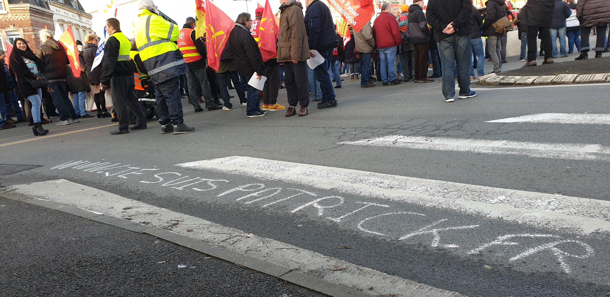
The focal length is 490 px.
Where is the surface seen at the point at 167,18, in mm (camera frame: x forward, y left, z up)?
(13797, 3885, 3667)

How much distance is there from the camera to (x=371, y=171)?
438cm

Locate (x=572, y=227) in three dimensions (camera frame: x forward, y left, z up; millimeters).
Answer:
(2730, -1495, -443)

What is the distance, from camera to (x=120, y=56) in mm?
8609

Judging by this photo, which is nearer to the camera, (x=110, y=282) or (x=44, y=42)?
(x=110, y=282)

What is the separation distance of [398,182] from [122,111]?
21.6 feet

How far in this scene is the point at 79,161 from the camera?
668cm

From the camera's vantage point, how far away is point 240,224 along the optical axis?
342cm

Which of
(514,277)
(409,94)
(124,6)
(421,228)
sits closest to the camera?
(514,277)

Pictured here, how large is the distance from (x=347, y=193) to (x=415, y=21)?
9.39 metres

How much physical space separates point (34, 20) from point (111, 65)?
36.4m

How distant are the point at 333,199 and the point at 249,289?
1396 mm

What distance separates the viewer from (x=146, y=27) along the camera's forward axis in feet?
25.5

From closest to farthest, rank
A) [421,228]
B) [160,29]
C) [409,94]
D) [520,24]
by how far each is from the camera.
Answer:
[421,228] → [160,29] → [409,94] → [520,24]

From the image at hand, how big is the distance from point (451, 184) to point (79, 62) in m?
12.2

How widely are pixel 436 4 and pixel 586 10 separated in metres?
6.67

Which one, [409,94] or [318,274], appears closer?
[318,274]

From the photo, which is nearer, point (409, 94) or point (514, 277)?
point (514, 277)

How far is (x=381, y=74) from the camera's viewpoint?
42.8ft

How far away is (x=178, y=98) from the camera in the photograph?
27.0ft

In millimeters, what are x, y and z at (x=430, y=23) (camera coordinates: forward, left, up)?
(7824, -2008, 2003)

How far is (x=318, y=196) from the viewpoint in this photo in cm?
381

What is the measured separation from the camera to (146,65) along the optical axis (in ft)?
26.3
